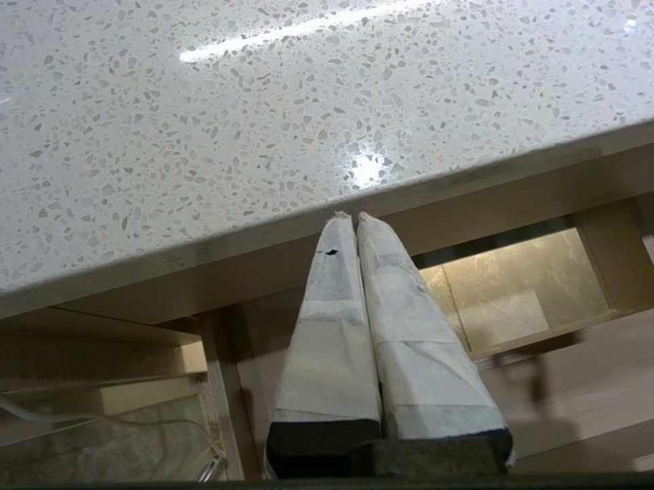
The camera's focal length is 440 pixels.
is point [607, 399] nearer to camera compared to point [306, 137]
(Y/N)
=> N
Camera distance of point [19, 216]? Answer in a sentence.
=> From where the picture was taken, point [19, 216] is about 192 mm away.
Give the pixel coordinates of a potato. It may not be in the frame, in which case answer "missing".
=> missing
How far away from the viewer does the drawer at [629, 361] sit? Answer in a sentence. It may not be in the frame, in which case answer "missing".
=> In this image, the depth of the drawer at [629, 361] is roughly 738 mm.
